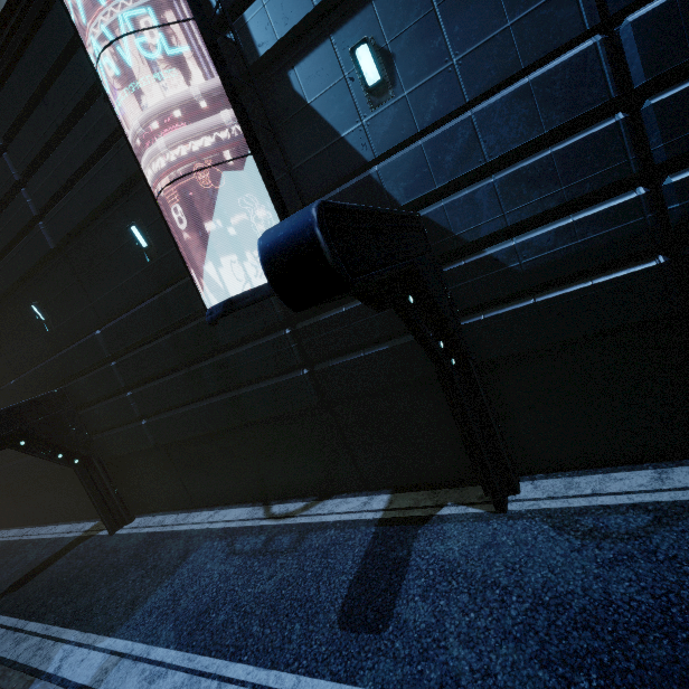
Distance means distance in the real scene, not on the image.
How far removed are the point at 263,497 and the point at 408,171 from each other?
8375 mm

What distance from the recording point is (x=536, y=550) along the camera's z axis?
4885mm

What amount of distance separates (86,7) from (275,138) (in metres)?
4.95

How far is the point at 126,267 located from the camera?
901cm

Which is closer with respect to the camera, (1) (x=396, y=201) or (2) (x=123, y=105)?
(1) (x=396, y=201)

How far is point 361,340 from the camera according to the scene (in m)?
6.70

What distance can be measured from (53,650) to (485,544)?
8603mm

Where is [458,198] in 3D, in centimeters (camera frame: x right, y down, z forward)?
(171, -219, 536)

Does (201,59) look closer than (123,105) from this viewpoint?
Yes

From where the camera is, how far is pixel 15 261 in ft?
34.5

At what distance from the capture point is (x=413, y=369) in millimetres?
6453

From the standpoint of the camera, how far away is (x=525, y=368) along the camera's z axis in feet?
19.3

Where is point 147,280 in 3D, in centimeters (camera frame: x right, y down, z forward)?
(-485, -158, 885)

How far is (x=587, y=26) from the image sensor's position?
4.41 metres

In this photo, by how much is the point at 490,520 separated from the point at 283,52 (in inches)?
329

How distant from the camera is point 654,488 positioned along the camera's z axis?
5071mm

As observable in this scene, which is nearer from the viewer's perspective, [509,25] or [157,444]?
[509,25]

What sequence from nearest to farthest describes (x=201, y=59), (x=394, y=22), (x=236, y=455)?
(x=394, y=22) < (x=201, y=59) < (x=236, y=455)

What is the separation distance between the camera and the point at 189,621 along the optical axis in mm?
6325

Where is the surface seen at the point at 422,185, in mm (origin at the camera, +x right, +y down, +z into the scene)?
(1200, -2457, 5504)

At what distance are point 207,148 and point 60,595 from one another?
11.3 meters

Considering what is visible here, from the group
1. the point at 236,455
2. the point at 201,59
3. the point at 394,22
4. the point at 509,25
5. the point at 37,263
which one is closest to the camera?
the point at 509,25

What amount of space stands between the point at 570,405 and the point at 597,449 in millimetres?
846
